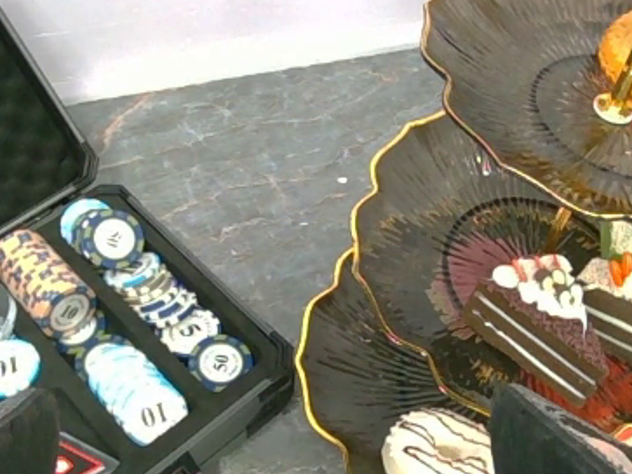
**Which piece, left or right, would the poker chips at (x=124, y=380) land in if the picture were sliced top to bottom at a point between the poker chips at (x=124, y=380) and the donut?**
Left.

**Could the gripper sweep through the whole left half of the photo and hit the donut?**
No.

**If a hook dragged the poker chips at (x=124, y=380) horizontally until it reached the nearer side edge of the picture, would it move left or right?**
Left.

**A curtain is raised over the photo from its bottom edge. Which of the poker chips at (x=124, y=380) or the donut gets covered first?**
The donut.

